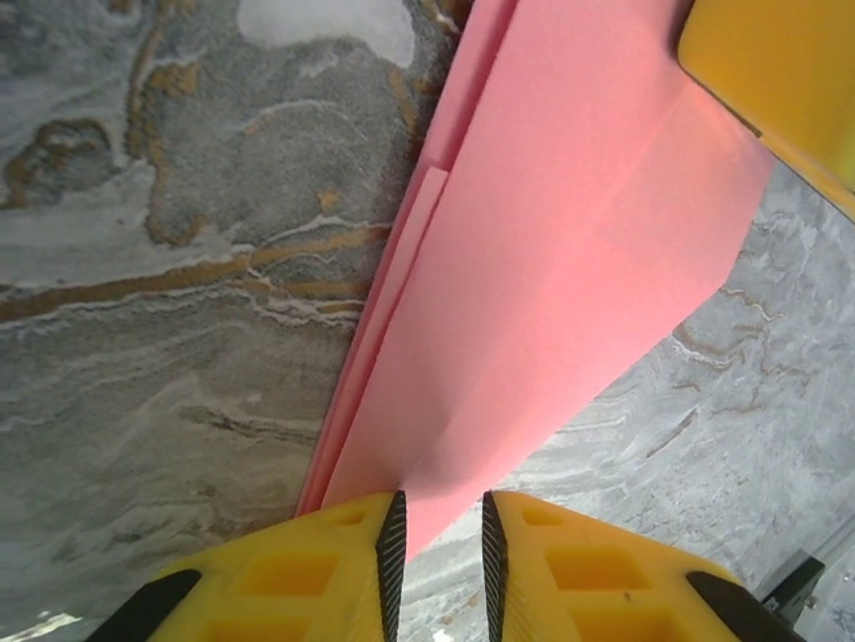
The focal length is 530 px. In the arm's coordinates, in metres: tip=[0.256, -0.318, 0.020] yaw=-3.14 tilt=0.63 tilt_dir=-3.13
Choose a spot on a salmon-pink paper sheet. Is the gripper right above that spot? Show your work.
Salmon-pink paper sheet: pixel (580, 206)
Going straight down, the gripper lands at: (422, 499)
Offset right in the picture: about 0.033 m
Offset up in the picture: about 0.051 m
Picture right, in the arm's axes = (cos(yaw), sin(yaw)) = (cos(-3.14), sin(-3.14)) = (-1.000, -0.002)
Picture up, in the arm's axes = (-sin(yaw), cos(yaw)) = (0.002, -1.000)
Move = offset right * picture right + offset up * picture up = 0.033 * (-1.000, -0.002) + 0.051 * (0.002, -1.000) = (-0.033, -0.051) m
New position = tip + move = (0.256, -0.318) + (-0.033, -0.051) = (0.223, -0.369) m
Length of the move = sqrt((-0.033)^2 + (-0.051)^2) = 0.061 m
Lined up (within 0.02 m)? 0.061 >= 0.02, so no
